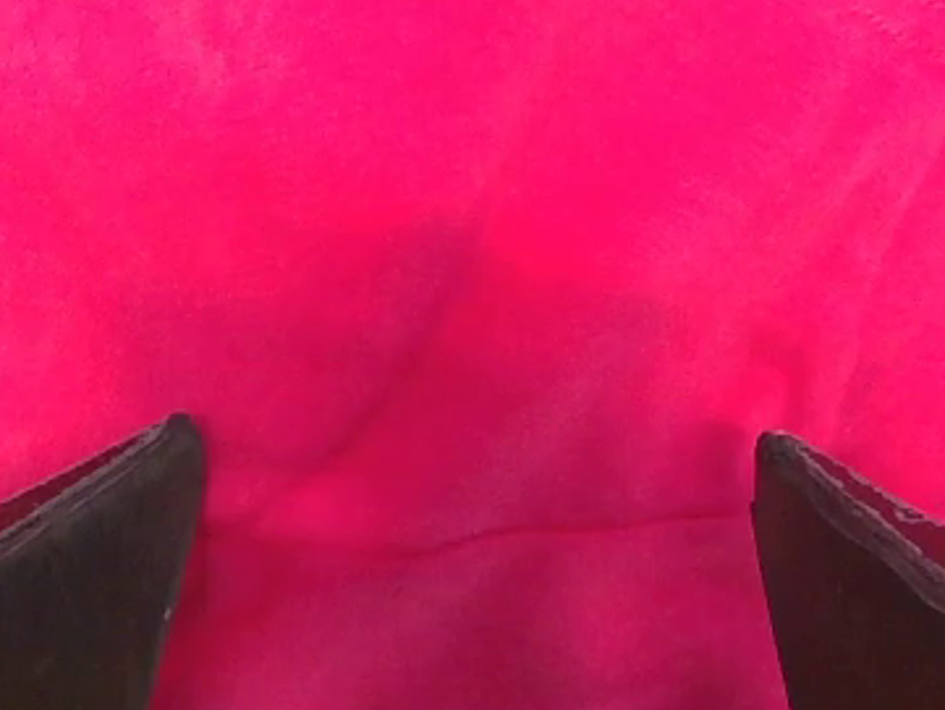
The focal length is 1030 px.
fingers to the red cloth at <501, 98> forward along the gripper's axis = 1.8 inches
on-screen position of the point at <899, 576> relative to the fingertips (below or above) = below
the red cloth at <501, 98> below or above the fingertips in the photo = above
